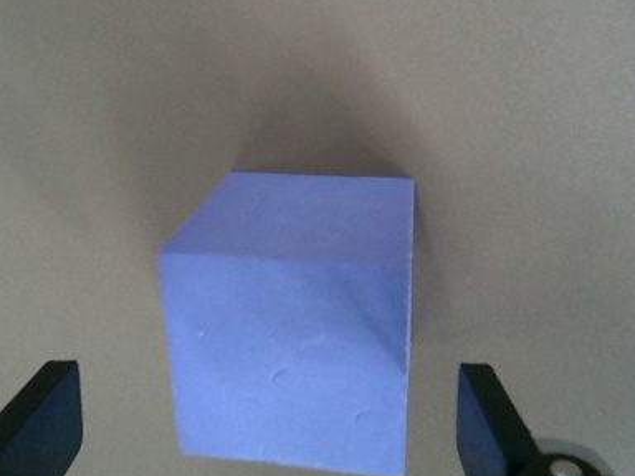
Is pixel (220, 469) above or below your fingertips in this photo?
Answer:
below
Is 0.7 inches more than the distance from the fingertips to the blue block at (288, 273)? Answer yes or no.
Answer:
no
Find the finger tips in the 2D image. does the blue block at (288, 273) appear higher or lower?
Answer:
higher
